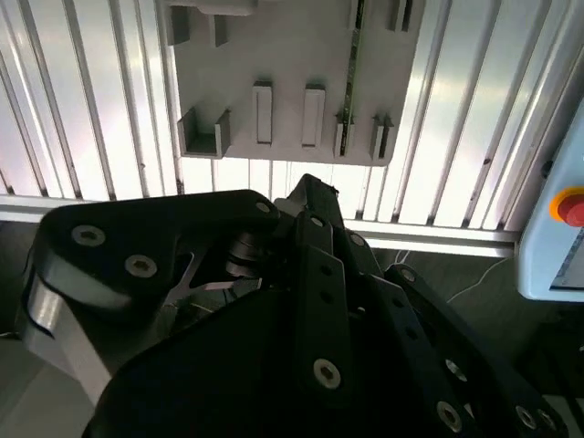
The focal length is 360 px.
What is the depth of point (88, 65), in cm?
33.2
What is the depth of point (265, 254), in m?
0.115
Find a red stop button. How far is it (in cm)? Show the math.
Position in the image: (570, 209)
Edges: (570, 195), (570, 225)
Span in the image = 225 − 195 = 30 px
Real span ≈ 2.8 cm
Depth = focal length × real span ÷ span in the image = 360 × 2.8 ÷ 30 = 33.6 cm
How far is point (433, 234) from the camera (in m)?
0.412
